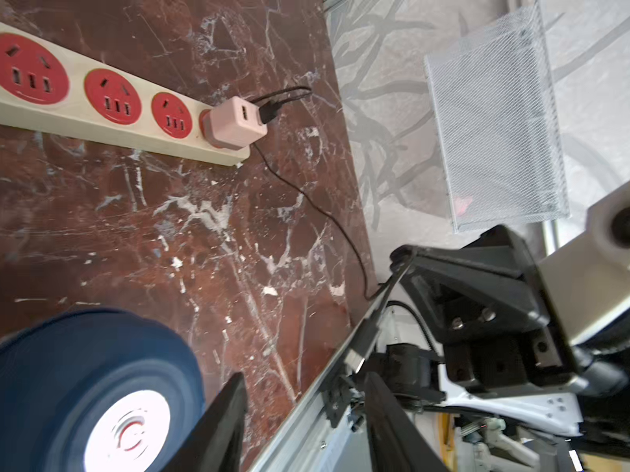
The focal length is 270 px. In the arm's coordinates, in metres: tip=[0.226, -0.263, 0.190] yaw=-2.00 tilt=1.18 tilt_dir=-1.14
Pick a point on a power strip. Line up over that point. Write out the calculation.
Power strip: pixel (4, 77)
Where the gripper would land: (188, 369)
Error right in the picture ≈ -0.083 m
Error up in the picture ≈ 0.143 m
Picture right, in the arm's axes = (cos(yaw), sin(yaw)) = (cos(-2.00), sin(-2.00)) = (-0.416, -0.909)
Picture up, in the arm's axes = (-sin(yaw), cos(yaw)) = (0.909, -0.416)
Move = error right * picture right + error up * picture up = -0.083 * (-0.416, -0.909) + 0.143 * (0.909, -0.416) = (0.165, 0.016) m
New position = tip + move = (0.226, -0.263) + (0.165, 0.016) = (0.391, -0.247) m
Length of the move = sqrt(0.165^2 + 0.016^2) = 0.166 m
Lined up before the move (within 0.02 m)? 0.166 >= 0.02, so no
